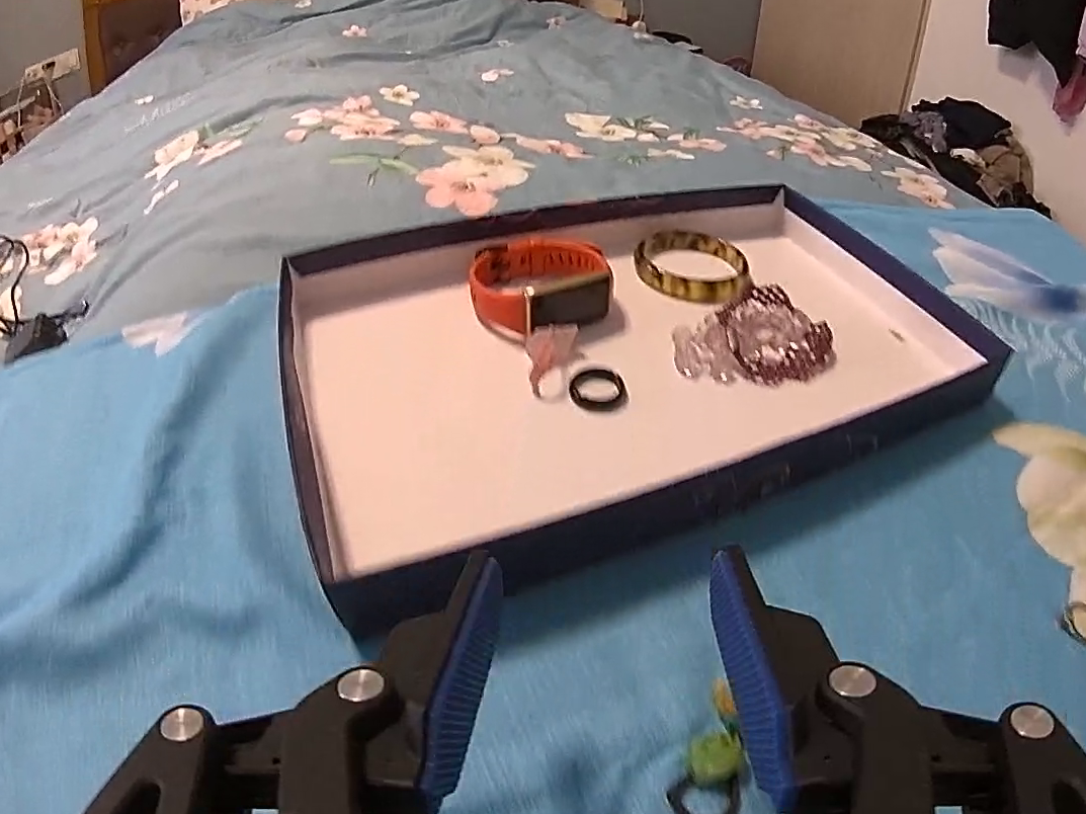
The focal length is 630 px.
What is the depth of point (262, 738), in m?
0.068
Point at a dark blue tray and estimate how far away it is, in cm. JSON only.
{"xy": [658, 498], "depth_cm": 17.8}
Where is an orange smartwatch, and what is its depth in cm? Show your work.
Location: (538, 290)
Endpoints: (472, 302), (610, 269)
Apparent size = sqrt((610 - 472)**2 + (302 - 269)**2) = 142 px
Physical size ~ 6.3 cm
Depth = focal length * physical size / apparent size = 630 * 6.3 / 142 = 28.0 cm
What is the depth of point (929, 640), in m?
0.173
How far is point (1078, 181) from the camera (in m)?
1.251
